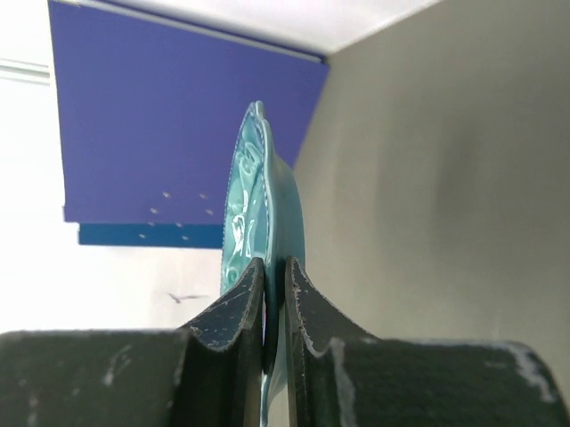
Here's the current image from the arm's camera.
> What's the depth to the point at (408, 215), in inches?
13.0 inches
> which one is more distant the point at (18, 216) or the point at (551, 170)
The point at (18, 216)
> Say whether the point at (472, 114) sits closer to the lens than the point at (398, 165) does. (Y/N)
Y
